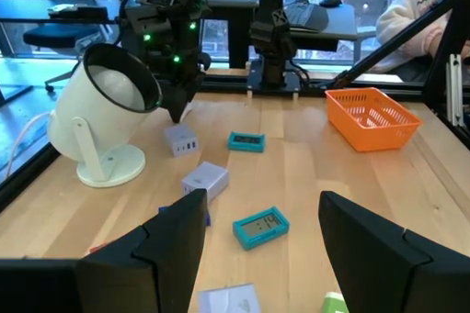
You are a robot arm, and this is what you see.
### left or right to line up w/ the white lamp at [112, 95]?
I'd say left.

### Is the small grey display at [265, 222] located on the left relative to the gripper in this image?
Nope

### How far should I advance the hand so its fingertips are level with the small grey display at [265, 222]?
22.0 cm ahead.

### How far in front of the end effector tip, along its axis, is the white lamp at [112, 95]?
Roughly 28.9 cm.

